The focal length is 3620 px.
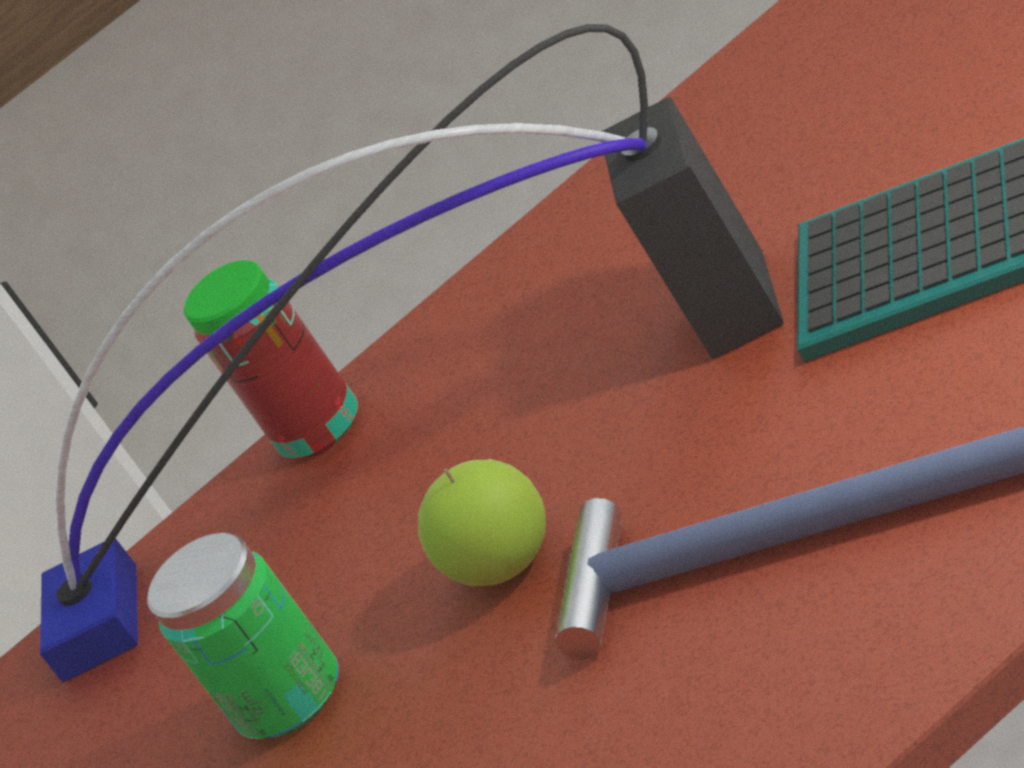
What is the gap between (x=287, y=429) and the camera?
2390 millimetres

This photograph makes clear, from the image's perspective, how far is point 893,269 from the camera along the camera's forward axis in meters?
2.211

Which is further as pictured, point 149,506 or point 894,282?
point 149,506

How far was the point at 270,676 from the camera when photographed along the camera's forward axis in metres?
2.162

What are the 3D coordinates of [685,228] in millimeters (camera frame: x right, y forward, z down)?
(106, 2208, -95)

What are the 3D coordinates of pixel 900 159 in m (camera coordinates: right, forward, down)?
(0.250, 2.329, -0.144)

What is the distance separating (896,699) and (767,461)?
0.830 ft

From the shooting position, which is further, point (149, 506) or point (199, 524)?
point (149, 506)

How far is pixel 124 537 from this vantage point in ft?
10.321

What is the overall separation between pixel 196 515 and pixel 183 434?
0.168 m

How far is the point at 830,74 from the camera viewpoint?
2447mm

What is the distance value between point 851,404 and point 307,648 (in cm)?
35.7

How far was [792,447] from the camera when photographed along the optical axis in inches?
84.92

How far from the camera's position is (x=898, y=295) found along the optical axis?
2.188 meters

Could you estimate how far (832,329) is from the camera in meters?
2.201

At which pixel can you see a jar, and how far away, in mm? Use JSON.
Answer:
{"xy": [275, 366], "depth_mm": 2362}

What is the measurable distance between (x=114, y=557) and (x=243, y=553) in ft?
0.829
